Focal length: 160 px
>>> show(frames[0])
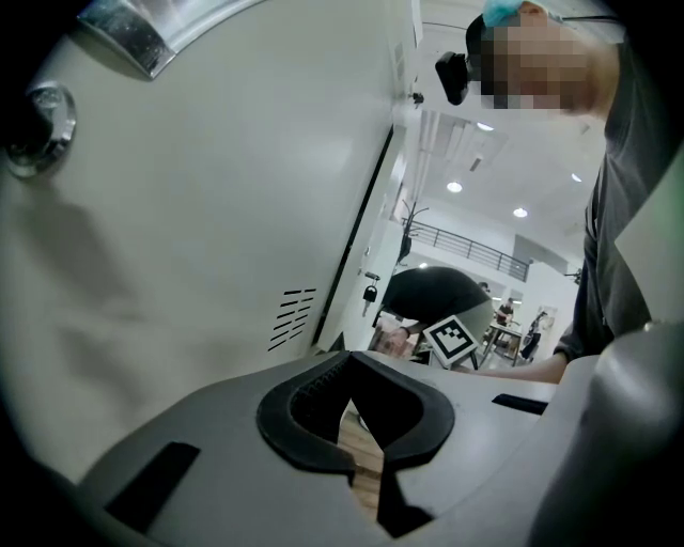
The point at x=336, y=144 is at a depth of 11.5cm.
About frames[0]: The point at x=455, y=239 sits 524.9cm from the camera.
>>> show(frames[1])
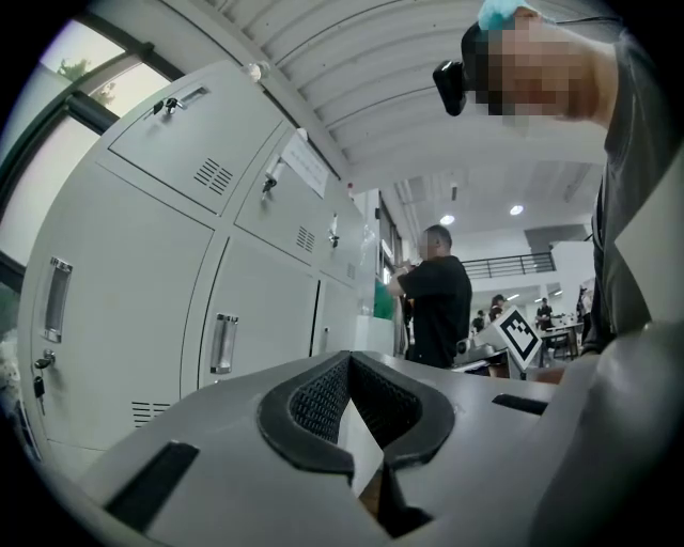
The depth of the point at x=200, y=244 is 23.4cm.
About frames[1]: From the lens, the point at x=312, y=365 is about 8.3cm away.
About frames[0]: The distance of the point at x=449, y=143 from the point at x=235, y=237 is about 537.8cm.
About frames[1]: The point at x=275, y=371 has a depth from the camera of 7.5cm.
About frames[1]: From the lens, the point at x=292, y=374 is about 7.3cm away.
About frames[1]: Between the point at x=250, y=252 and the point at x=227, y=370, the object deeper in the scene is the point at x=250, y=252.
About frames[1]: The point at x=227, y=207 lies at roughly 28.6cm from the camera.
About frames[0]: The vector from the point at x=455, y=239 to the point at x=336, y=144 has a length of 656.9cm.
